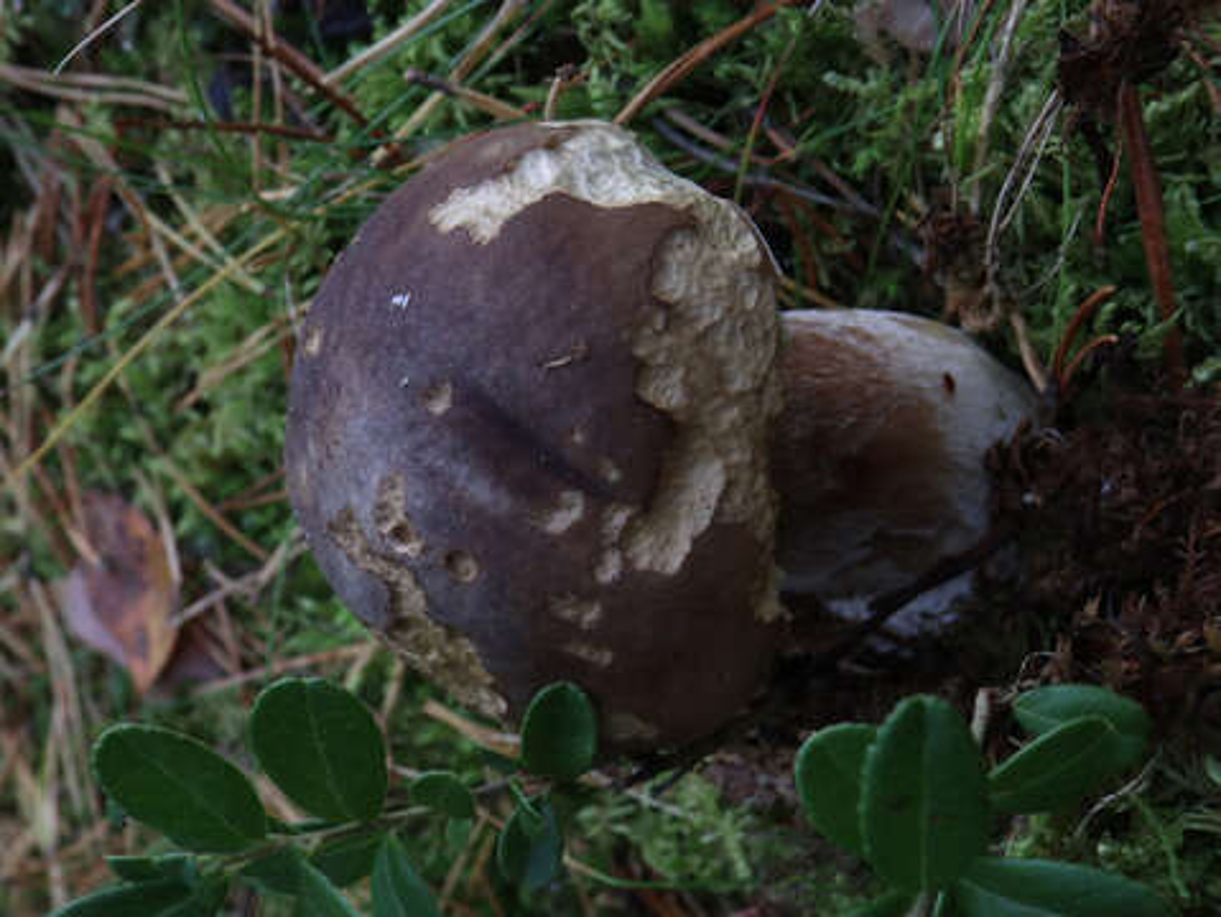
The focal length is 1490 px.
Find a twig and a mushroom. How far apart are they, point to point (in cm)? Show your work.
Twig: pixel (1150, 222), depth ≈ 18.9 cm
Mushroom: pixel (567, 434), depth ≈ 16.8 cm
Difference in the image plane ≈ 7.8 cm
Depth difference = 18.9 - 16.8 = 2.1 cm
Total distance = sqrt(difference in the image plane^2 + depth difference^2) = sqrt(7.8^2 + 2.1^2) = 8.1 cm
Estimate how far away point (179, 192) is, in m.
0.287
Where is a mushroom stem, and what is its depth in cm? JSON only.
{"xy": [885, 454], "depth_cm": 20.5}
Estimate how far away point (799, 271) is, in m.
0.234
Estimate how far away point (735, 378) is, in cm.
17.3
